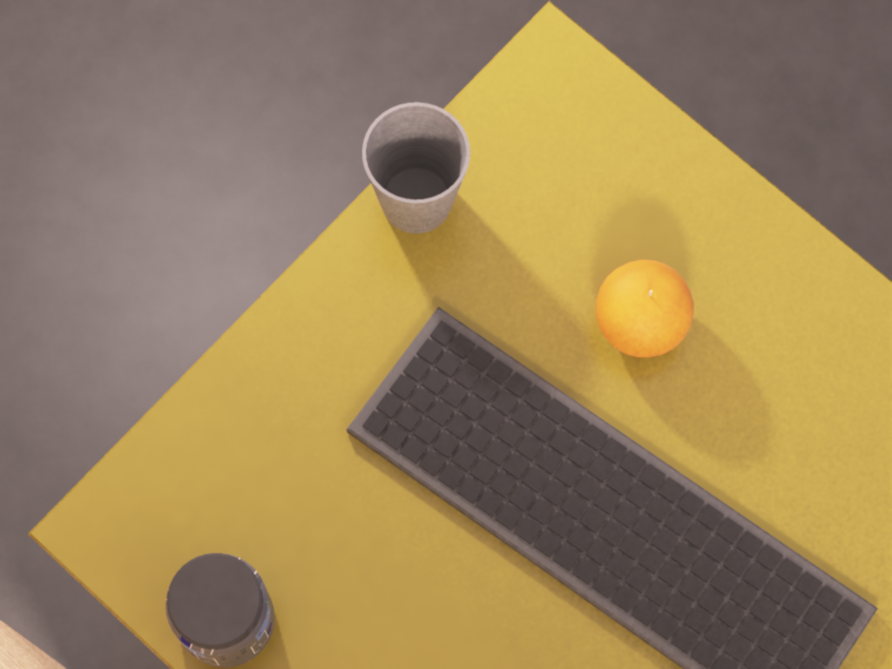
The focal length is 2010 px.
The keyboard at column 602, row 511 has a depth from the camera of 1.63 meters.
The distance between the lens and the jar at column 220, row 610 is 1.52 meters.
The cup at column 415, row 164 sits 1.72 meters from the camera.
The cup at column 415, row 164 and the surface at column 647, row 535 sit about 0.37 meters from each other.
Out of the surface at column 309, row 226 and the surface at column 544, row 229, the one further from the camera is the surface at column 309, row 226.
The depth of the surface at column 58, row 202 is 2.55 meters.
